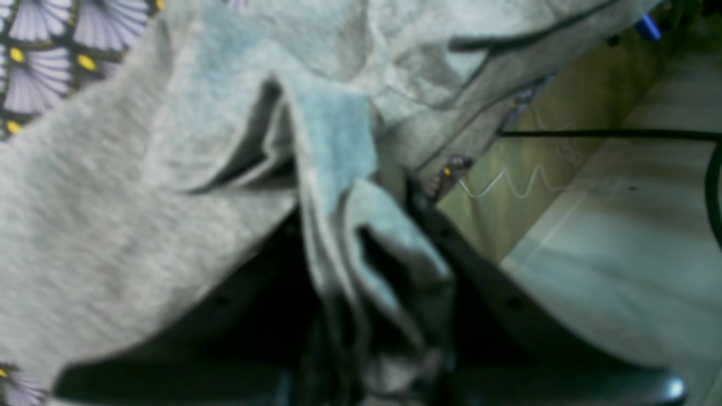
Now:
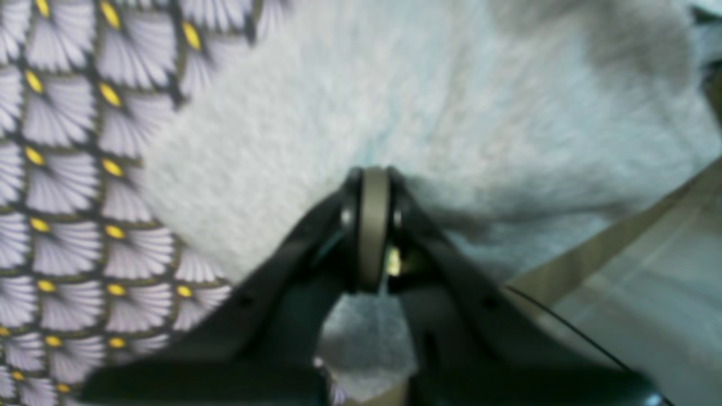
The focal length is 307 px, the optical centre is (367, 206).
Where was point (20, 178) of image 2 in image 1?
out of view
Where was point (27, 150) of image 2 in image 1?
out of view
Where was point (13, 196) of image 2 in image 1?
out of view
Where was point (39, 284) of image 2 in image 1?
out of view
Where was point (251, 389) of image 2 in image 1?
on the gripper
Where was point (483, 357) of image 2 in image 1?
on the gripper
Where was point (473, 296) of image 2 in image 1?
on the gripper
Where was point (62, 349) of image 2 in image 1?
out of view
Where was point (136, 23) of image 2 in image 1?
out of view
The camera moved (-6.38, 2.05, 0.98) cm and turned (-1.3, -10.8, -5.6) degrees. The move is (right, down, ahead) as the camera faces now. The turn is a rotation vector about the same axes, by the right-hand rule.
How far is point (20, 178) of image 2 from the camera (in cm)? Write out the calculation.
In image 1: out of view, so can't triangulate
Estimated depth ≈ 12.0 cm
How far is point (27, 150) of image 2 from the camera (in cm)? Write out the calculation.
In image 1: out of view, so can't triangulate
Estimated depth ≈ 11.7 cm
